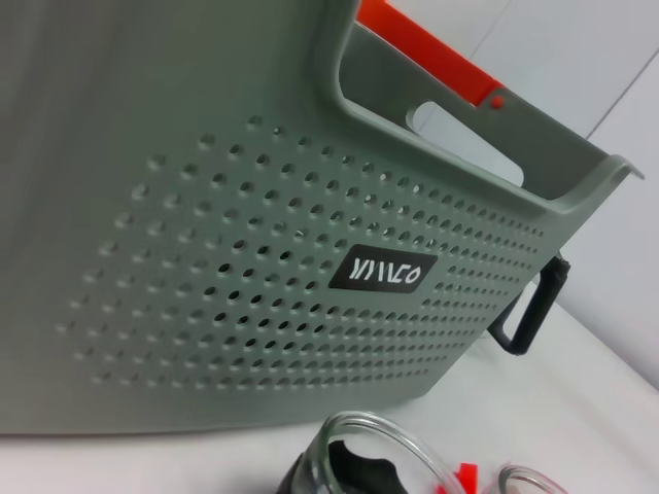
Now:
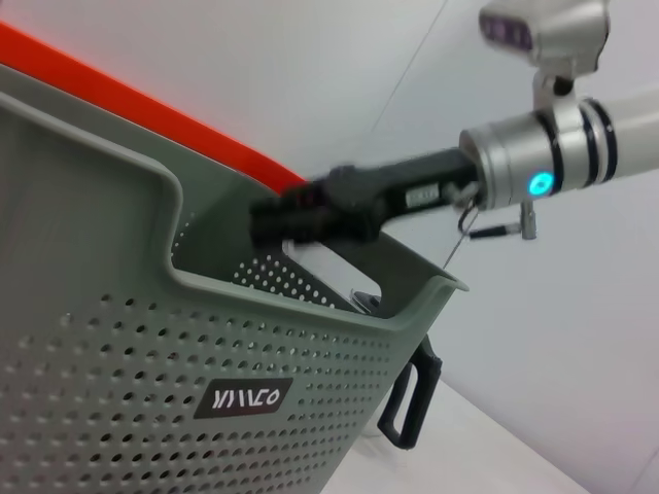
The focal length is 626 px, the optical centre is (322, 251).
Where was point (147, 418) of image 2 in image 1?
[280, 279]
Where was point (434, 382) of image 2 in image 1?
[558, 287]
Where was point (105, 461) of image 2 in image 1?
[230, 322]
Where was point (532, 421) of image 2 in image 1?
[641, 342]
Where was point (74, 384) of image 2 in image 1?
[207, 226]
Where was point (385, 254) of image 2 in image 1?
[534, 133]
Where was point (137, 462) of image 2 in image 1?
[262, 328]
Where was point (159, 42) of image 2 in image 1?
out of view
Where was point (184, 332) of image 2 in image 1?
[334, 181]
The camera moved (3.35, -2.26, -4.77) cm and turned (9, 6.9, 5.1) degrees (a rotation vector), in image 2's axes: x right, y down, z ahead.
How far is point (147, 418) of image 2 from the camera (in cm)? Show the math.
Same point in image 1: (280, 279)
Lens distortion: small
Without the rotation = (280, 279) rotated by (-9, -6.9, -5.1) degrees = (209, 388)
Disparity in x = 209 - 147 = 62 px
Pixels from centre = 209 - 322 = -113 px
Depth = (focal length * move right - pixels from centre * move ahead) / disparity = (626 * 3.35 - (-113) * (-4.77)) / 62 = (2097.1 - 539.01) / 62 = 1558.09 / 62 = 25.1 cm
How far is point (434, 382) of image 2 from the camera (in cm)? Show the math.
Same point in image 1: (558, 287)
Lens distortion: small
Without the rotation = (558, 287) rotated by (-9, -6.9, -5.1) degrees = (485, 366)
Disparity in x = 485 - 434 = 51 px
Pixels from centre = 485 - 322 = 163 px
Depth = (focal length * move right - pixels from centre * move ahead) / disparity = (626 * 3.35 - 163 * (-4.77)) / 51 = (2097.1 - (-777.51)) / 51 = 2874.61 / 51 = 56.4 cm
